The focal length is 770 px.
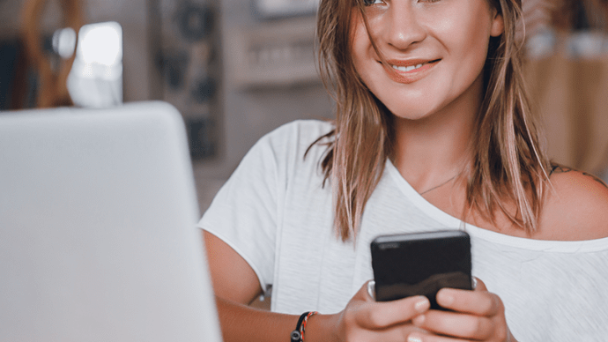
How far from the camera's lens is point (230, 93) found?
3.45 metres

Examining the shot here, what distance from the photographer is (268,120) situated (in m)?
3.37

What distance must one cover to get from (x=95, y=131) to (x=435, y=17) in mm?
706

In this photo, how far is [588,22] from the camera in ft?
10.4

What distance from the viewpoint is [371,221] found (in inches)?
46.0

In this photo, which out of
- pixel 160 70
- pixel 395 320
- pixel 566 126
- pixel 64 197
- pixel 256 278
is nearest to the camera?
pixel 64 197

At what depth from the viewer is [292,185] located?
1.26 metres

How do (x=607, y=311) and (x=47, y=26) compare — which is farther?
(x=47, y=26)

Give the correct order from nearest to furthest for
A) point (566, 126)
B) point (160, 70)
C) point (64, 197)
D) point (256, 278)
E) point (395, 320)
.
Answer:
point (64, 197), point (395, 320), point (256, 278), point (566, 126), point (160, 70)

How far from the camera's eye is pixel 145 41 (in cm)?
368

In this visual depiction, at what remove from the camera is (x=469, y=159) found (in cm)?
119

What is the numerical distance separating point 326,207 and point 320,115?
2031 mm

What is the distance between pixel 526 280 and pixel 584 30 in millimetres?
2446

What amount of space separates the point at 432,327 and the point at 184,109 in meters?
2.93

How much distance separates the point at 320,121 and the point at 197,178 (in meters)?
2.21

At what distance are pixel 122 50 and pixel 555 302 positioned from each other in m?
3.08

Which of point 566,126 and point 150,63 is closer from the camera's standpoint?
point 566,126

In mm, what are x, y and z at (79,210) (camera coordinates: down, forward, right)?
(24, 490, -139)

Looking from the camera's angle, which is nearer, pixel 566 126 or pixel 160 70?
pixel 566 126

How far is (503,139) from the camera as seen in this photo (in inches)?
44.1

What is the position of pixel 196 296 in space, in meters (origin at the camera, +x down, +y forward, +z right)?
(0.08, 0.47, -0.06)

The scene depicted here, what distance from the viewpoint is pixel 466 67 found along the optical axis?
3.63ft

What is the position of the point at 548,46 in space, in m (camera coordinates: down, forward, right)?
(-0.47, 2.83, 0.92)
